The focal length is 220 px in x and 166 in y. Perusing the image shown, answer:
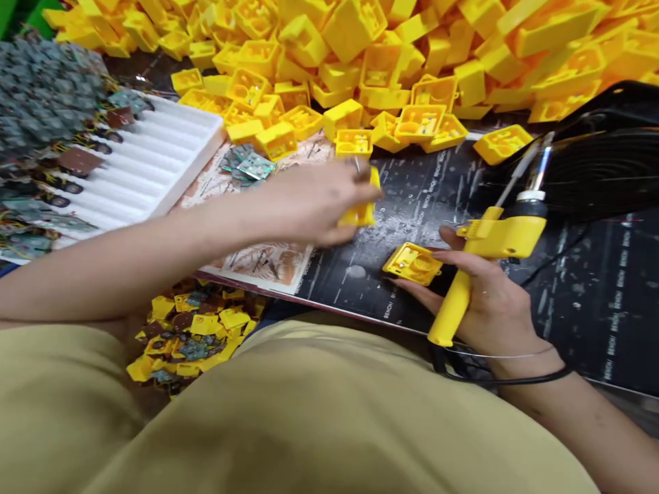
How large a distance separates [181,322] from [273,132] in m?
0.461

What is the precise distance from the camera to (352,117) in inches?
10.87

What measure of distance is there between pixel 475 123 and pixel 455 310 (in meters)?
0.315

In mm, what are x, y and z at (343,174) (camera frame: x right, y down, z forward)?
(10, -71, 164)

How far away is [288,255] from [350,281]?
3.19 inches

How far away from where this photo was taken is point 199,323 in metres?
0.395

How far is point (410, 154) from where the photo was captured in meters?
0.292

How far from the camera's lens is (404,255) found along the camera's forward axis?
0.770 feet

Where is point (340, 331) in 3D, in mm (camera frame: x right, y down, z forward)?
(14, 148, 294)

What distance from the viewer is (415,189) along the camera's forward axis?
280mm

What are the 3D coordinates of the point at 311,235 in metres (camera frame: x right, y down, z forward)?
(-0.014, -0.011, 0.160)

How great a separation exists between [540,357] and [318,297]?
0.637 feet

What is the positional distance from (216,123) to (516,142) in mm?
369

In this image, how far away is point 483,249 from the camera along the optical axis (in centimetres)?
17.5

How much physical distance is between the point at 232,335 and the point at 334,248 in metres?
0.354

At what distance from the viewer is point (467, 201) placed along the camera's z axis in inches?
10.87

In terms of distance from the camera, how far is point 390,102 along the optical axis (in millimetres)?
256

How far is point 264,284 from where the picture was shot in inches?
9.83
